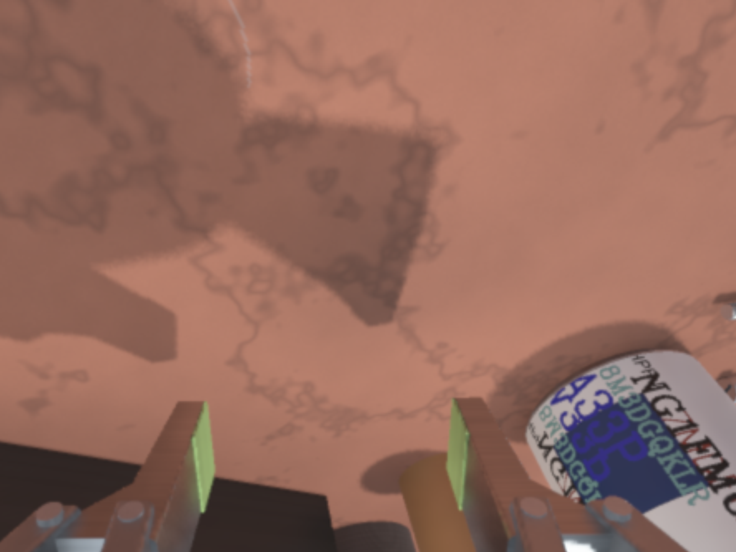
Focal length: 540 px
**Could you work out the distance between the can near 700,484 and the point at 48,430?**
Looks like 207 millimetres.

**How far is the point at 648,135 from where the picture was taken?**
Roughly 147 millimetres from the viewpoint.

**which one closer to camera, the point at 45,294 or the point at 663,463?**
I'd say the point at 45,294.

**Compute the norm of the vector from the point at 648,135 to the point at 45,294.**
roughly 161 millimetres

**What's the range from the camera to the can near 700,484?**
Around 177 millimetres.

**I want to know how far the point at 716,334 is from the camera.**
About 224 millimetres.

